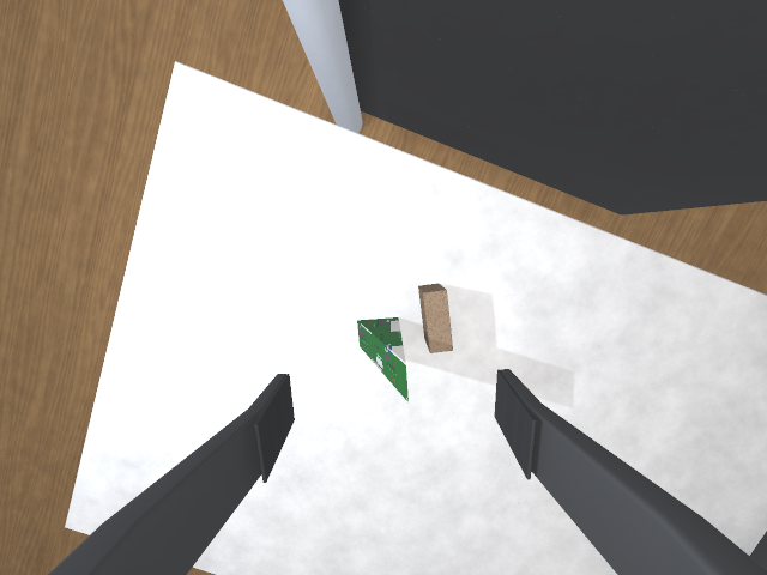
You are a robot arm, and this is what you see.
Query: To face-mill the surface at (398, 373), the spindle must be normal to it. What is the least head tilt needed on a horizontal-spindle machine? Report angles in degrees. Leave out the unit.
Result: 20
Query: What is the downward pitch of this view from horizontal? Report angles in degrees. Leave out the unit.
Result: 81
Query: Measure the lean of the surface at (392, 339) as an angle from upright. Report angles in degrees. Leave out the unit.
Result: 0
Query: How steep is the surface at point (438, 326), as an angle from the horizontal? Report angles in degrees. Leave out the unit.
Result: 0
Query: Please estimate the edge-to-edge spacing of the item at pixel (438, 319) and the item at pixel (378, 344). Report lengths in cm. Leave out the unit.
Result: 3.4
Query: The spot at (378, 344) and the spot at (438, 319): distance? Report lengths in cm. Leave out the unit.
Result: 8.4
